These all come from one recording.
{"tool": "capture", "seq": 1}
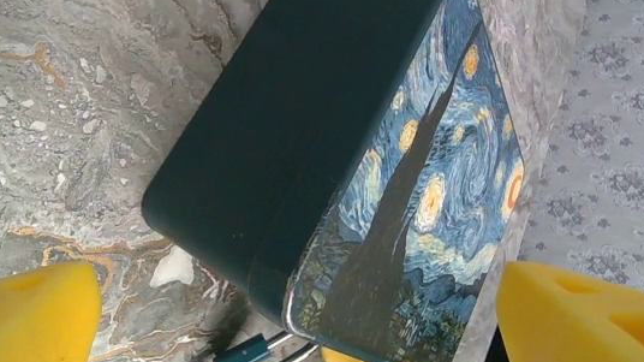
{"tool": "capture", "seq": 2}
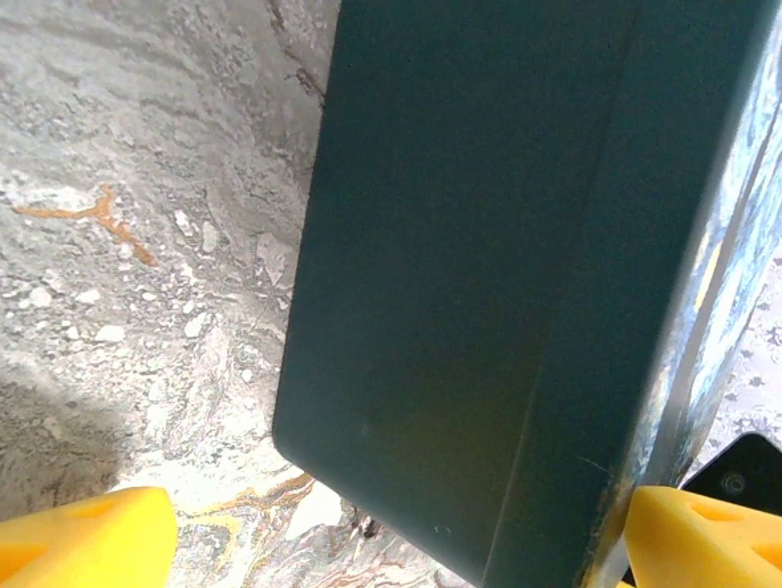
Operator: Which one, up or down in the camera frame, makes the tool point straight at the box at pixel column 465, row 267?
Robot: Up, as the camera sees it.
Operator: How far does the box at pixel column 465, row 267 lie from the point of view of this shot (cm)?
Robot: Estimated at 8 cm.
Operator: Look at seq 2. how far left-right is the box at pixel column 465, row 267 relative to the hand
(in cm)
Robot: Maybe 1 cm to the right.
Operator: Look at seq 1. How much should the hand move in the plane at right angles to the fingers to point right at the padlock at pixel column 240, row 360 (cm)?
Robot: Approximately 2 cm to the left and 12 cm down.
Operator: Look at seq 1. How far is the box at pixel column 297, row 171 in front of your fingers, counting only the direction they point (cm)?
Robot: Approx. 5 cm.
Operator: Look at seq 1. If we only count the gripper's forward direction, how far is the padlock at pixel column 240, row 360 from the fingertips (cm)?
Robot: Estimated 8 cm.
